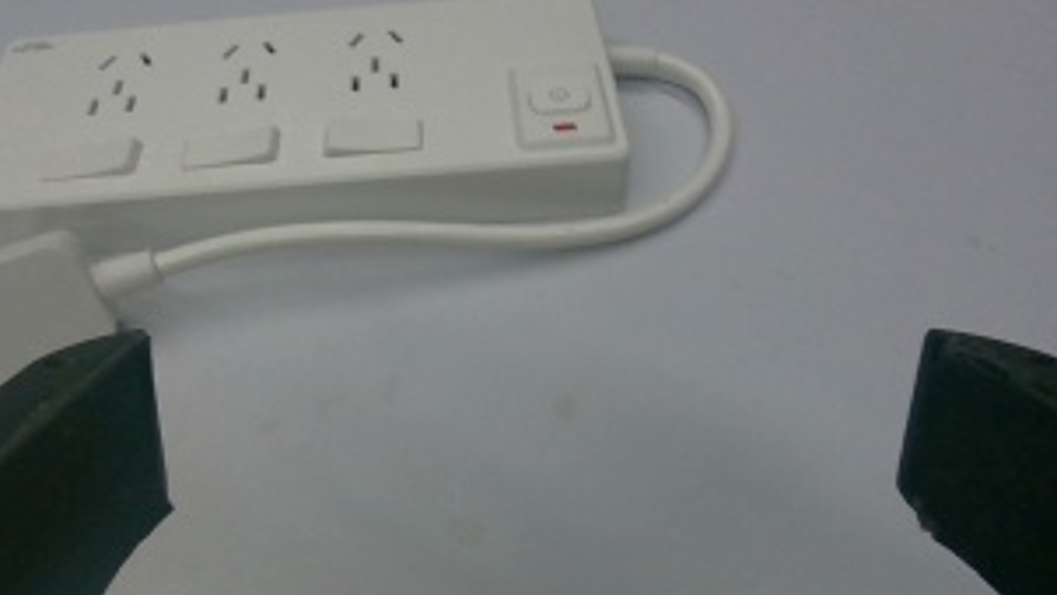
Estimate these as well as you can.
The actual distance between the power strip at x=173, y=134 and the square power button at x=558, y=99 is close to 122 millimetres.
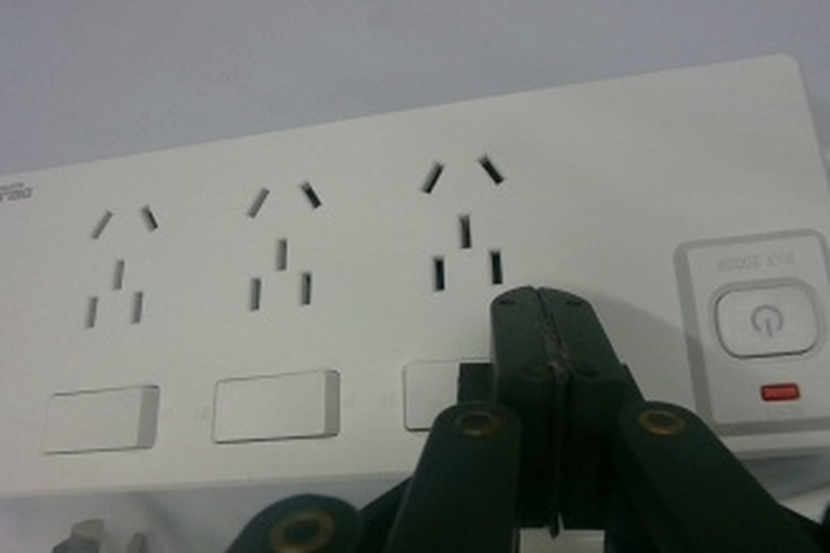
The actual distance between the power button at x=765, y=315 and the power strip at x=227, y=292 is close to 118 millimetres.
